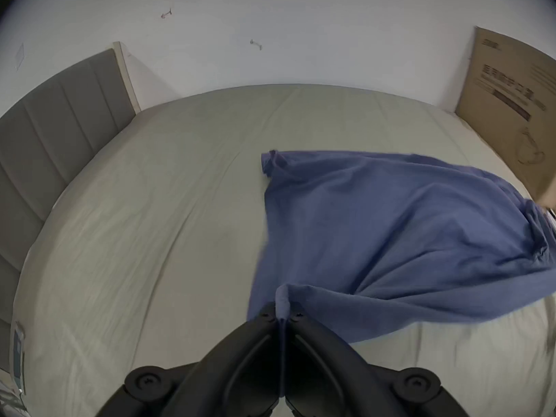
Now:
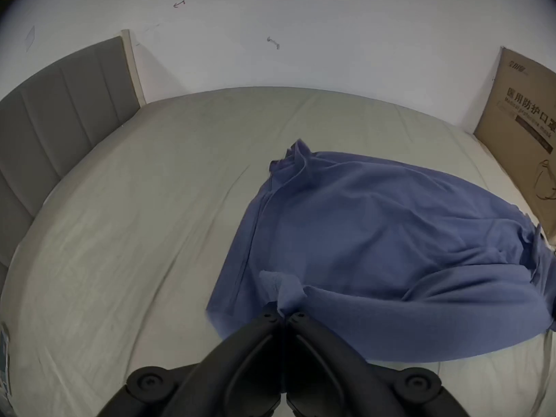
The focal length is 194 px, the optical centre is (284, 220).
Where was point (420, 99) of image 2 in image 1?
[397, 85]
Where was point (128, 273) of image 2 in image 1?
[145, 240]
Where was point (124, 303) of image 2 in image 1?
[142, 264]
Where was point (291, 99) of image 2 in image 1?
[275, 95]
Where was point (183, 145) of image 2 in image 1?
[183, 141]
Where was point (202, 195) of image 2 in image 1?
[204, 176]
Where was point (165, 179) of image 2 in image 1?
[171, 168]
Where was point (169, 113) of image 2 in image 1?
[165, 117]
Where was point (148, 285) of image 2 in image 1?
[163, 246]
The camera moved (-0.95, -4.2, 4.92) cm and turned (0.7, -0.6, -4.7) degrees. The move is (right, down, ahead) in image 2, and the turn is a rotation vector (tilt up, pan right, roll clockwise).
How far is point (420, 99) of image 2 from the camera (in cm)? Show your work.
Same point in image 1: (397, 85)
Lens distortion: too large to triangulate
Depth ≈ 52.1 cm
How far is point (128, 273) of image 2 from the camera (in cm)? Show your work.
Same point in image 1: (145, 240)
Lens distortion: too large to triangulate
Depth ≈ 15.8 cm
